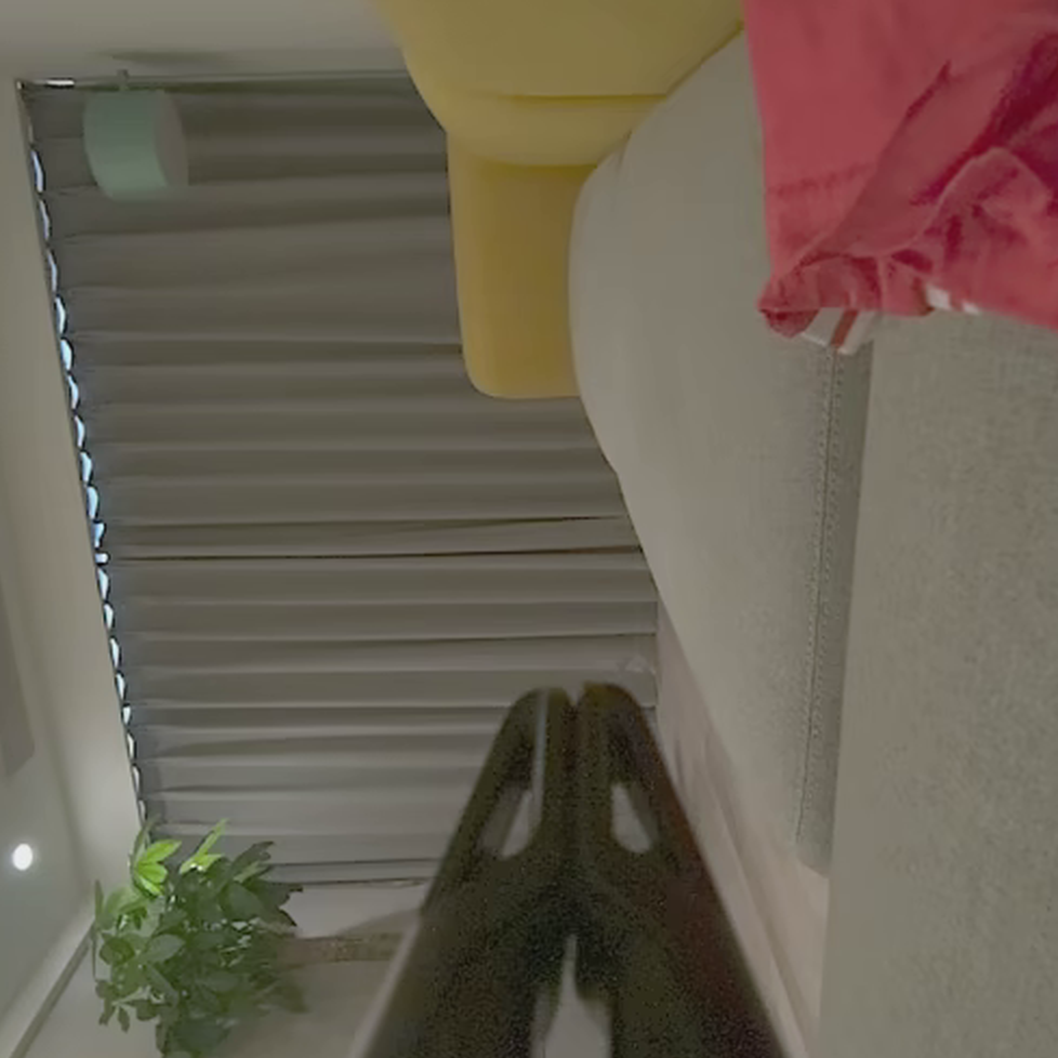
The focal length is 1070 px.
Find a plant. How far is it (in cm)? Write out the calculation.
Pixel: (191, 924)
Endpoints: (94, 967), (282, 957)
Size in pixels = sqrt((282 - 94)**2 + (967 - 957)**2) = 188 px
Actual size ~ 59.7 cm
Distance = focal length * actual size / size in pixels = 1070 * 59.7 / 188 = 339.8 cm
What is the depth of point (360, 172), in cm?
340.0
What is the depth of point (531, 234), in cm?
271.4
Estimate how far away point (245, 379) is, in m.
3.62
